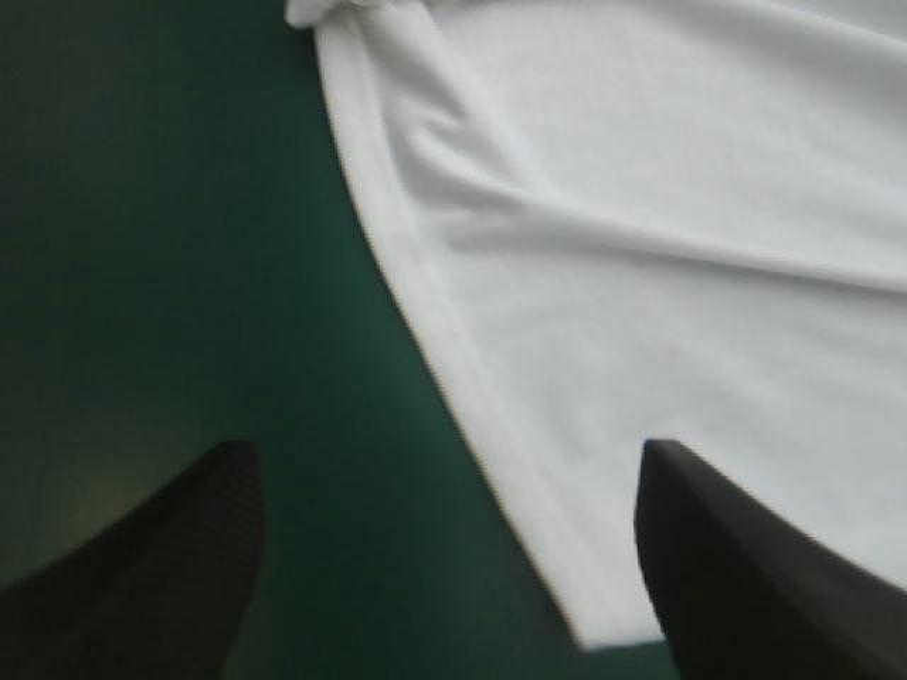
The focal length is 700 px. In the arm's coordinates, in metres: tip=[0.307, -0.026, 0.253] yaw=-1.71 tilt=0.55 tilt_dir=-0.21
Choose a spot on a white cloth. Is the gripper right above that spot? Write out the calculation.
White cloth: pixel (631, 204)
Going straight down, the gripper lands at: (437, 457)
Error right in the picture ≈ 0.090 m
Error up in the picture ≈ 0.110 m
Picture right, in the arm's axes = (cos(yaw), sin(yaw)) = (cos(-1.71), sin(-1.71)) = (-0.139, -0.990)
Picture up, in the arm's axes = (-sin(yaw), cos(yaw)) = (0.990, -0.139)
Move = error right × picture right + error up × picture up = 0.090 × (-0.139, -0.990) + 0.110 × (0.990, -0.139) = (0.096, -0.104) m
Target = tip + move = (0.307, -0.026) + (0.096, -0.104) = (0.403, -0.130) m
Distance to move = √(0.096² + (-0.104)²) = 0.142 m
Lined up (within 0.02 m)? 0.142 ≥ 0.02, so no
